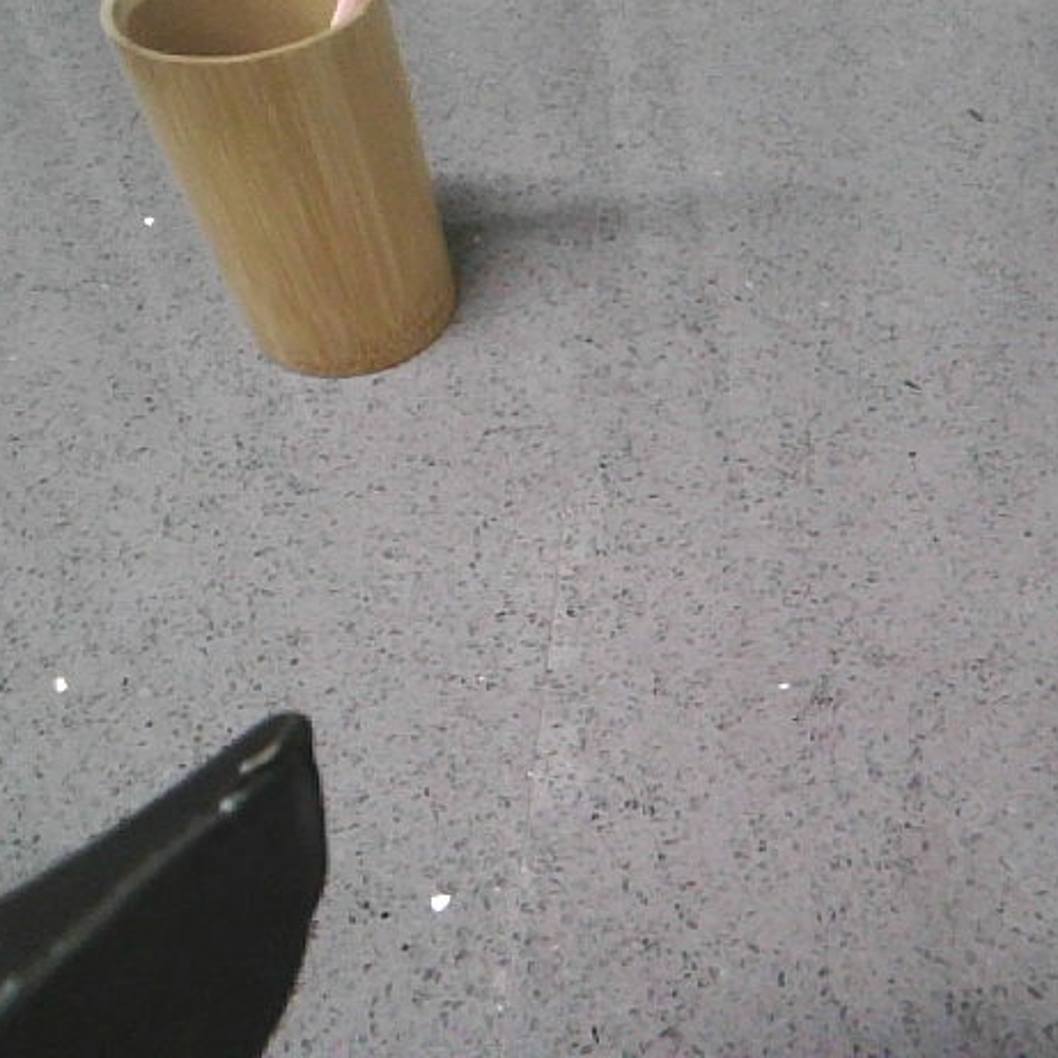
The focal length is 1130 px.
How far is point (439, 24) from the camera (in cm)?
58.0
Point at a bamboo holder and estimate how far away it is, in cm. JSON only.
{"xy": [278, 115], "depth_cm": 33.2}
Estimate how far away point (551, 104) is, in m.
0.533
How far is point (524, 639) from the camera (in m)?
0.349
